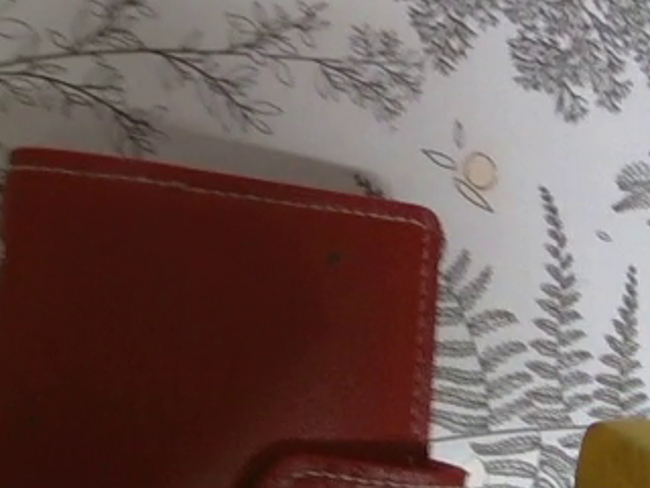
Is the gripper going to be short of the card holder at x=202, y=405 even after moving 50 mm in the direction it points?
No.
